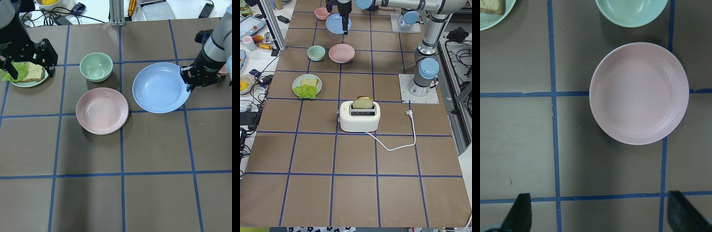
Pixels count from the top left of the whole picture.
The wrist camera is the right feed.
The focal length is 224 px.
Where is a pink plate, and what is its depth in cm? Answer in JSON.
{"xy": [639, 93], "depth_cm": 46.9}
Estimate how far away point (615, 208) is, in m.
0.525
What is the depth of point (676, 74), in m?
0.453
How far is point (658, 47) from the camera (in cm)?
43.1
